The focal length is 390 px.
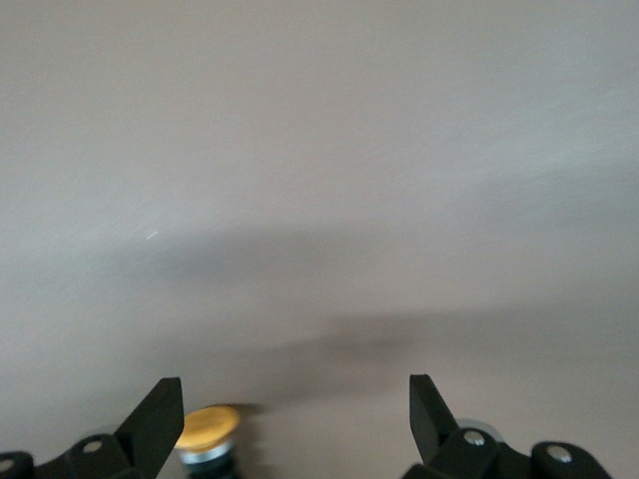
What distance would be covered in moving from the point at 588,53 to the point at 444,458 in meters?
0.22

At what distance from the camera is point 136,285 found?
0.25 meters

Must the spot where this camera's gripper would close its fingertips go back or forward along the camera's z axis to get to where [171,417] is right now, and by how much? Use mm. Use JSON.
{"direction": "back", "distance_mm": 26}

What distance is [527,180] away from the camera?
0.21 metres

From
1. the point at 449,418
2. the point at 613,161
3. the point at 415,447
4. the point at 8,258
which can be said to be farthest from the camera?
the point at 8,258

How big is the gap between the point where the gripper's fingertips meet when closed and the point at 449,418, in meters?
0.07

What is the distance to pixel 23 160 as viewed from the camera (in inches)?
9.80

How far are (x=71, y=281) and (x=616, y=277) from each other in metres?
0.33

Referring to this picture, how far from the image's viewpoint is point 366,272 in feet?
0.75

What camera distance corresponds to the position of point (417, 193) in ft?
0.72

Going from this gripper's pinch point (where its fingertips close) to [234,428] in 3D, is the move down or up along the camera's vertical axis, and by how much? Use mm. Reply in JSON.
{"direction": "down", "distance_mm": 61}

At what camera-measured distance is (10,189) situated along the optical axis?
252 mm

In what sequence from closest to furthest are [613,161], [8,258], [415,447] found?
1. [613,161]
2. [415,447]
3. [8,258]

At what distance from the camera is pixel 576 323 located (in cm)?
21.5

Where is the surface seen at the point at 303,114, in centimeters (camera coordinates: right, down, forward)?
(-1.1, -7.4, 22.6)

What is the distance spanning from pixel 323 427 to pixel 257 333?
0.07 metres

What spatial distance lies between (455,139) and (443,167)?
1.7 centimetres

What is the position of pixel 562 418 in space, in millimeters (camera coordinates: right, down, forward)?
(138, 102, 220)

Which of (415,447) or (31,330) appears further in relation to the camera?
(31,330)

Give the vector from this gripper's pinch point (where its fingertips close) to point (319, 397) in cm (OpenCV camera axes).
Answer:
(0.9, 3.7, 7.5)

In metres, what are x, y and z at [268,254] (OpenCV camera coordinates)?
(-0.033, 0.008, 0.236)

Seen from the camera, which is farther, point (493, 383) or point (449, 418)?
point (493, 383)

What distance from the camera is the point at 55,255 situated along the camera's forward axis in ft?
0.83

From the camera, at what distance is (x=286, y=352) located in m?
0.24

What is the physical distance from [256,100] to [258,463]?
228mm

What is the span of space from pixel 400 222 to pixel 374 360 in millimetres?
85

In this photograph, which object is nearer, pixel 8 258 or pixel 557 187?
pixel 557 187
